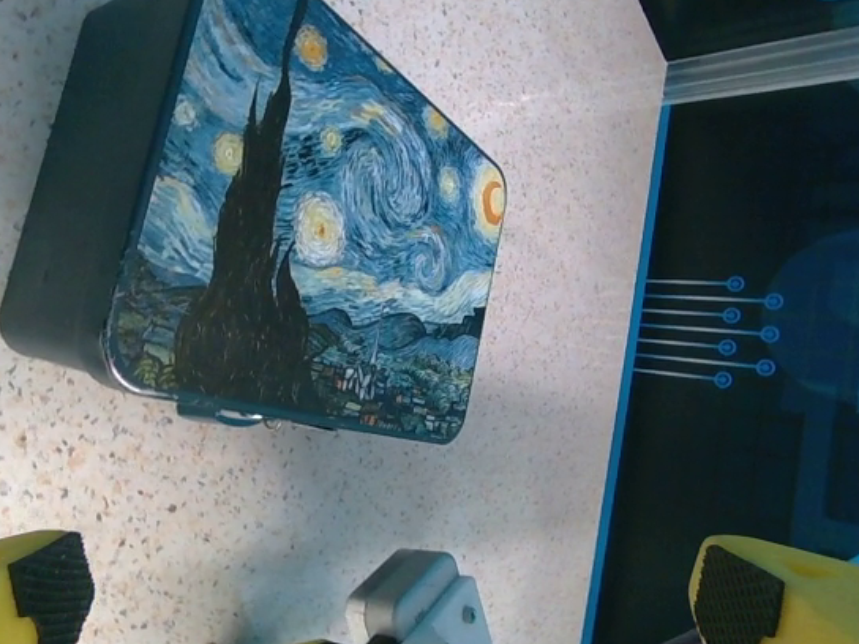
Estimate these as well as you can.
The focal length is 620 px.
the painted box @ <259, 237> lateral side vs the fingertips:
Left.
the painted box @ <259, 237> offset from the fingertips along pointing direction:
10.4 centimeters.
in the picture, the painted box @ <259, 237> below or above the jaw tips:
Above.
